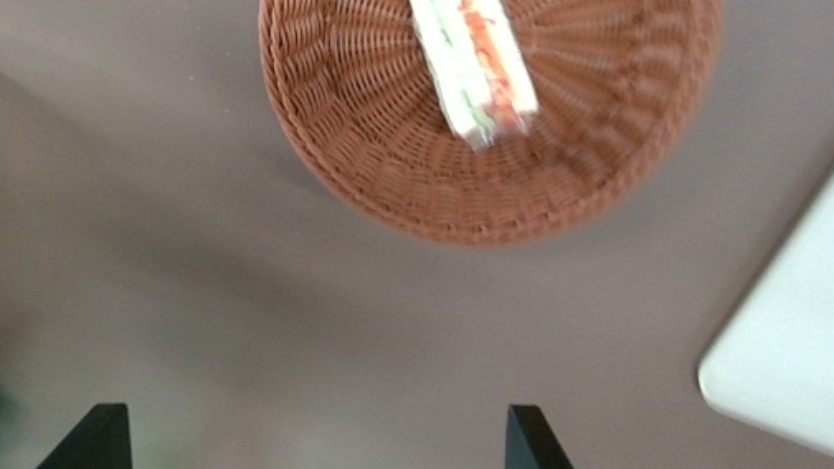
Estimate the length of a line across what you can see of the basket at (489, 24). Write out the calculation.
True size ~ 29.4 cm
Endpoints: (260, 24), (720, 24)
Size in pixels = 720 - 260 = 460 px
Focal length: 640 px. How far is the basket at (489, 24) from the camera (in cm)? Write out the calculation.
Distance = focal length * true size / size in pixels = 640 * 29.4 / 460 = 40.9 cm
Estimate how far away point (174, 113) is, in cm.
51.2
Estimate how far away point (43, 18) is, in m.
0.495
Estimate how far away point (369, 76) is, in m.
0.476
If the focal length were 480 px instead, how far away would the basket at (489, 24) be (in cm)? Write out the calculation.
Distance = focal length * true size / size in pixels = 480 * 29.4 / 460 = 30.7 cm
